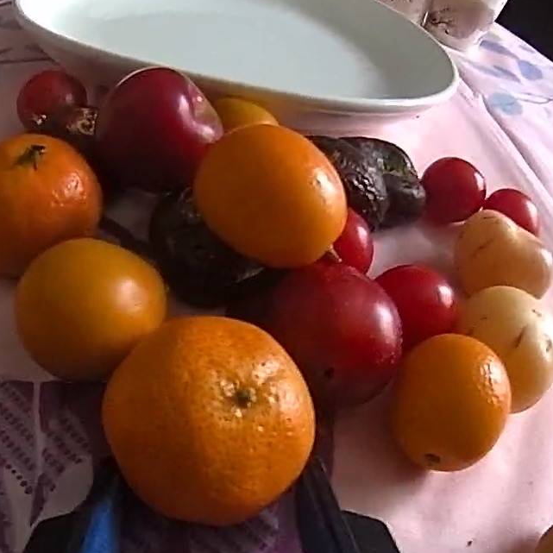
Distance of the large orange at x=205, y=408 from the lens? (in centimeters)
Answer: 10 centimeters
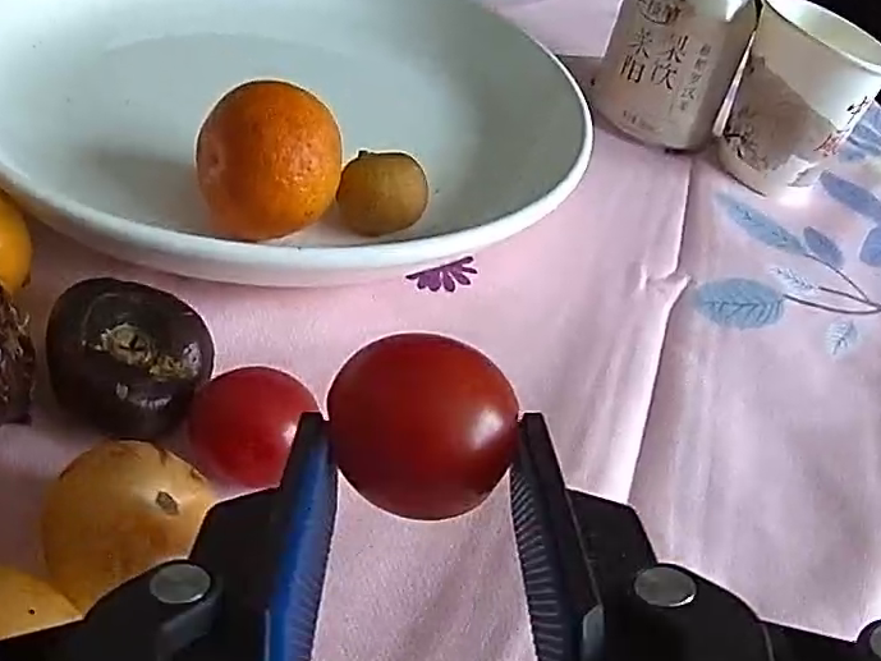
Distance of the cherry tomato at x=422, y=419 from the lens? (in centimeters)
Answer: 11 centimeters
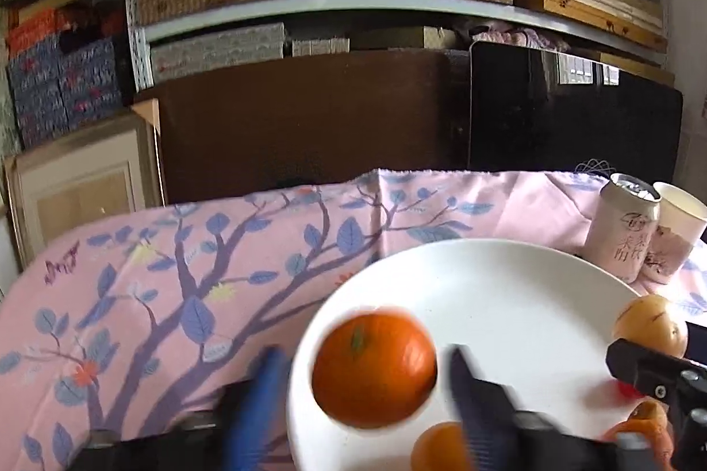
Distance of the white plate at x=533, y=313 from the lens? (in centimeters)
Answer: 24 centimeters
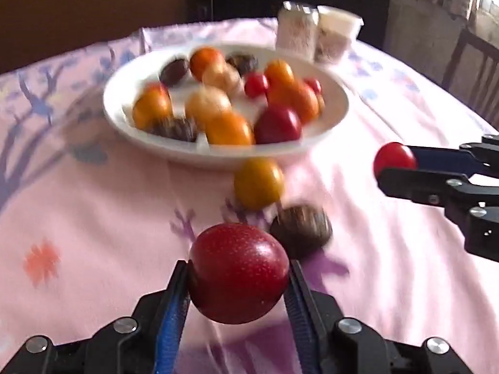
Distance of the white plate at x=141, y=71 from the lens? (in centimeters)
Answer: 33 centimeters
